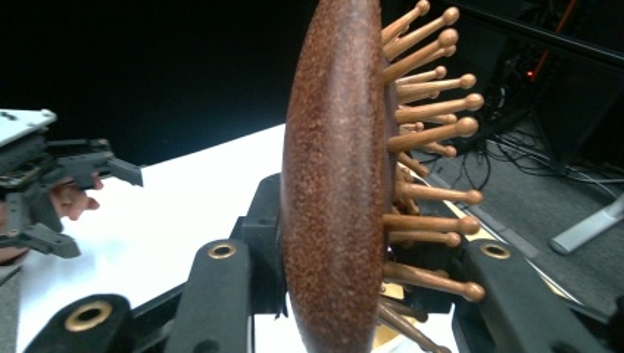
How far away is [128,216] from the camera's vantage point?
476 millimetres

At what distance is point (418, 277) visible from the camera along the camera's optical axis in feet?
0.225

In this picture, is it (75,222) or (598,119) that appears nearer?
(75,222)

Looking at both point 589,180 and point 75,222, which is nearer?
point 75,222

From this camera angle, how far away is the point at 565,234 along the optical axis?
129.3cm

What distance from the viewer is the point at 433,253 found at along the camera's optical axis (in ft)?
0.256

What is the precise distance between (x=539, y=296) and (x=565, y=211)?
1.770 metres

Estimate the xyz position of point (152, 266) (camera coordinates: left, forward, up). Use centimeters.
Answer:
(20.9, 41.8, -11.9)

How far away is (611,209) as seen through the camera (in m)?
1.355

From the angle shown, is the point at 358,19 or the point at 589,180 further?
the point at 589,180

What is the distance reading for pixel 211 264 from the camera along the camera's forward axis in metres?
0.066

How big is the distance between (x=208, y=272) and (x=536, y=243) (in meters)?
1.581

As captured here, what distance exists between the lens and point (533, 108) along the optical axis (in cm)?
175.5

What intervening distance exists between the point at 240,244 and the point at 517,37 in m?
1.146

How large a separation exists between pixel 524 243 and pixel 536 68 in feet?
3.139

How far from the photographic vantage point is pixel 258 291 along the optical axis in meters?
0.076

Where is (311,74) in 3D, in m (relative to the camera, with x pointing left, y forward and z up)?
(0.000, 0.061, 0.019)

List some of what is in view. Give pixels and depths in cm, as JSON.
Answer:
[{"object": "hairbrush", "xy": [339, 177], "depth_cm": 5.6}]
